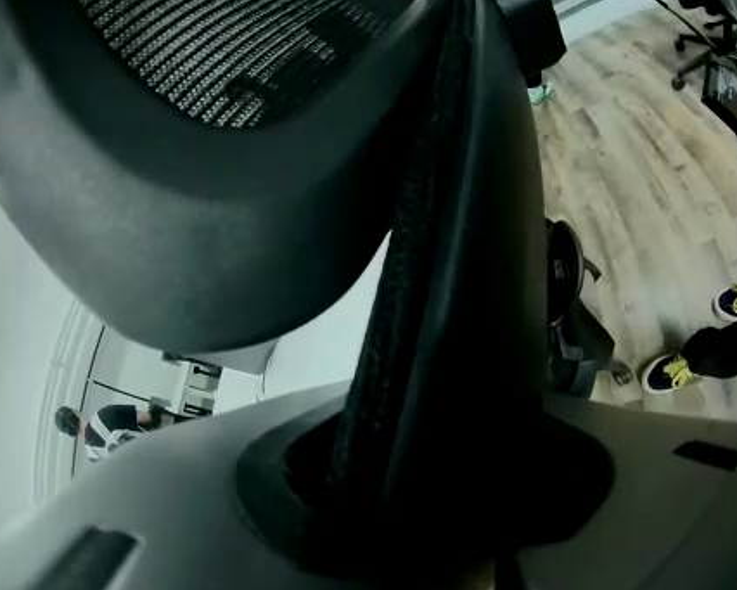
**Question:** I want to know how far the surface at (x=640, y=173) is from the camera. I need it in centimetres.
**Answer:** 63.7 centimetres

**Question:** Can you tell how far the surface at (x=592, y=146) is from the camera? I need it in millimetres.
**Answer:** 825 millimetres

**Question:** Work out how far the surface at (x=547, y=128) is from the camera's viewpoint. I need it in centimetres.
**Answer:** 104.4 centimetres

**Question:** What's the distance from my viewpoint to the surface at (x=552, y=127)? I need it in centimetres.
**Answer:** 102.1 centimetres

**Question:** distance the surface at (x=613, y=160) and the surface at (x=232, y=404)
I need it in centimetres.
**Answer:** 184.1 centimetres

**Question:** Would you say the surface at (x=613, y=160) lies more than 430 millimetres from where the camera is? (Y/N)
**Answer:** Y

